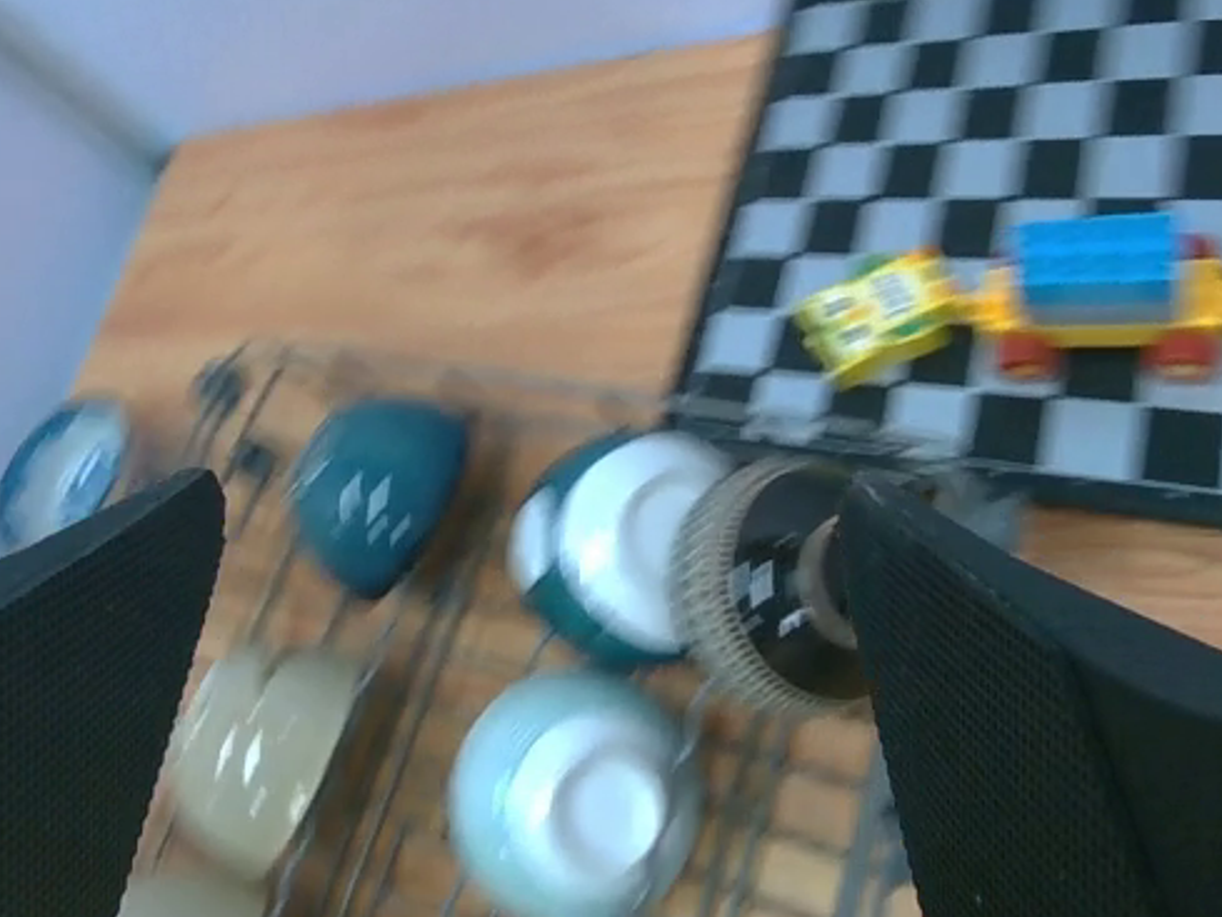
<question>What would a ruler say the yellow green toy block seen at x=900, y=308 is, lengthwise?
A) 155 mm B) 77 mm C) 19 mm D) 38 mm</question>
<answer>B)</answer>
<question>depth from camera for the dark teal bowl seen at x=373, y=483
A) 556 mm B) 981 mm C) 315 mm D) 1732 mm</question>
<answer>A)</answer>
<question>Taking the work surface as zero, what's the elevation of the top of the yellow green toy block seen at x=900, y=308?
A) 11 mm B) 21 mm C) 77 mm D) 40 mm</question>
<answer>D)</answer>
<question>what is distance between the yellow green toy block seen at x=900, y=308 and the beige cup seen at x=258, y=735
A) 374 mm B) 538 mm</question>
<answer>A)</answer>
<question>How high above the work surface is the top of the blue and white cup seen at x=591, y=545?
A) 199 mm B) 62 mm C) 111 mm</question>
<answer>C)</answer>
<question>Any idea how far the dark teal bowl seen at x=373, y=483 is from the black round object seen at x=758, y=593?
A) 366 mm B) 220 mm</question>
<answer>B)</answer>
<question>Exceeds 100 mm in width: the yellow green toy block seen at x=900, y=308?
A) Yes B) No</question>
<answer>B)</answer>
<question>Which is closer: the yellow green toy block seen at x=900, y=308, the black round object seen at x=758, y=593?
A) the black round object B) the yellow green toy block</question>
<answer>A)</answer>
